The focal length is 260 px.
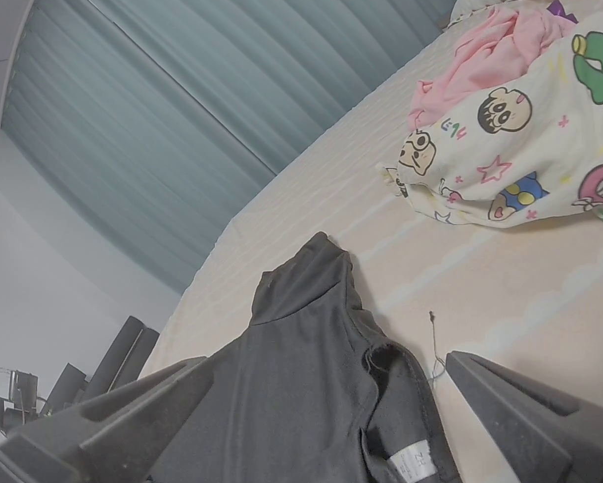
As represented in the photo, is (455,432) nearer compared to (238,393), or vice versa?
(455,432)

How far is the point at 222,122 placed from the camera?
1479mm

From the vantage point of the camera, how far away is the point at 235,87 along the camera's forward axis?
1353mm

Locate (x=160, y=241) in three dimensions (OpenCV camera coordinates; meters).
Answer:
(-1.237, 0.002, 2.098)

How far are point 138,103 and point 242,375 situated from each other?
188.5 centimetres

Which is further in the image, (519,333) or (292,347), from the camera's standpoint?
(292,347)

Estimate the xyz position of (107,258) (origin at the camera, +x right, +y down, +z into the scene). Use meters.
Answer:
(-1.796, 0.171, 2.066)

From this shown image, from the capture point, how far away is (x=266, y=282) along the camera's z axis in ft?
1.257

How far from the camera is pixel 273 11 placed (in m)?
1.095

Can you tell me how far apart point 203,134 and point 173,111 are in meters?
0.256

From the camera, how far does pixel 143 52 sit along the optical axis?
124.5 cm

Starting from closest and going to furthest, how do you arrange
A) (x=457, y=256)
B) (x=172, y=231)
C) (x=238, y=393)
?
(x=457, y=256) < (x=238, y=393) < (x=172, y=231)

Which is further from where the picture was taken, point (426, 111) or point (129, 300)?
point (129, 300)

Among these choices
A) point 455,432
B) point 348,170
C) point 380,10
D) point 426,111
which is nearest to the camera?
point 455,432

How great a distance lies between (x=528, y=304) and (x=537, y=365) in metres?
0.039

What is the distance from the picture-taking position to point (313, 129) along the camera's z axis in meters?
1.438

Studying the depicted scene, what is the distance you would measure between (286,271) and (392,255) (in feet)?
0.549

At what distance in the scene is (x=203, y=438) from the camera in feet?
0.890

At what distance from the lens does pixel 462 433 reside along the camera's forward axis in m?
0.105

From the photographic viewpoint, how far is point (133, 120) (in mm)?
1510

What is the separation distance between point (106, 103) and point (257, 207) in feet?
4.929

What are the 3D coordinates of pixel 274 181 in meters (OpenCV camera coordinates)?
(-0.135, -0.299, 1.256)

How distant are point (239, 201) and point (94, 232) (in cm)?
155.7
